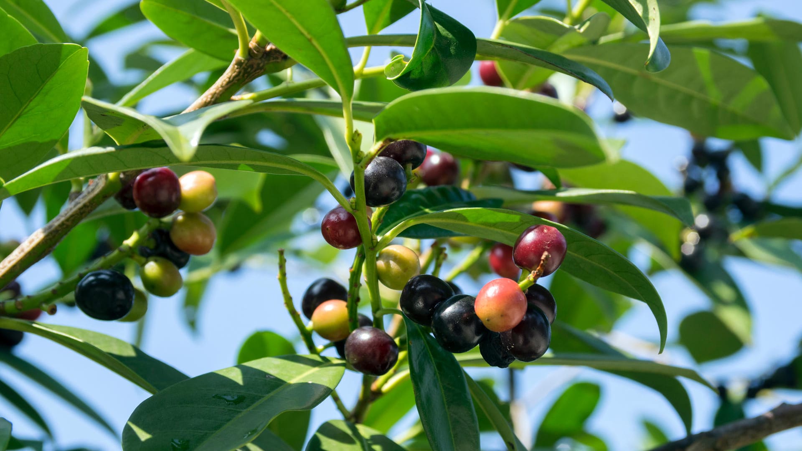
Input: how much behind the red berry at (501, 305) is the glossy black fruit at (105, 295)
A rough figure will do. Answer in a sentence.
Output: The extra depth of the glossy black fruit at (105, 295) over the red berry at (501, 305) is 36 mm.
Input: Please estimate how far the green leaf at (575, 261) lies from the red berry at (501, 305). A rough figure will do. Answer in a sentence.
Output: distance from the green leaf at (575, 261) to the red berry at (501, 305) is roughly 30 mm
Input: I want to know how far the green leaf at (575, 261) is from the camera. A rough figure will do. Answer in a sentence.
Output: The camera is separated from the green leaf at (575, 261) by 237 mm.
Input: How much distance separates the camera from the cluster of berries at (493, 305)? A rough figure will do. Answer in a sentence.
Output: The range from the camera to the cluster of berries at (493, 305) is 215 mm.
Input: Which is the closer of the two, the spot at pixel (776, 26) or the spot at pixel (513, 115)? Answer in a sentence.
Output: Of the two, the spot at pixel (776, 26) and the spot at pixel (513, 115), the one nearest the camera is the spot at pixel (513, 115).
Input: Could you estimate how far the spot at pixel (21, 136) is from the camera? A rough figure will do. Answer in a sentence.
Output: The spot at pixel (21, 136) lies at roughly 228 mm from the camera.
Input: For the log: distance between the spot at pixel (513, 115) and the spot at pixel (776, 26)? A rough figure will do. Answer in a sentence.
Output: In the real scene, the spot at pixel (513, 115) and the spot at pixel (776, 26) are separated by 157 mm, point to point.
